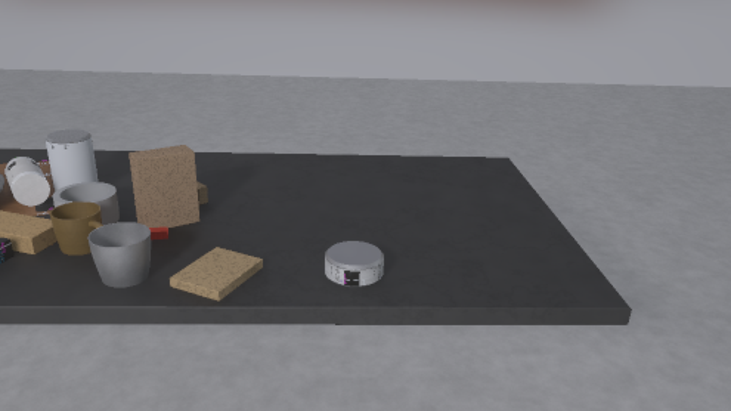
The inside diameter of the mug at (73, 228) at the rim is 66mm.
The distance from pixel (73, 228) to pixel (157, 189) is 141mm.
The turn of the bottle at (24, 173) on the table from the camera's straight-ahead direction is 34 degrees.
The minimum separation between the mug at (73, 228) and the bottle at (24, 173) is 161mm.
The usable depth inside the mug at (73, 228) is 51mm.
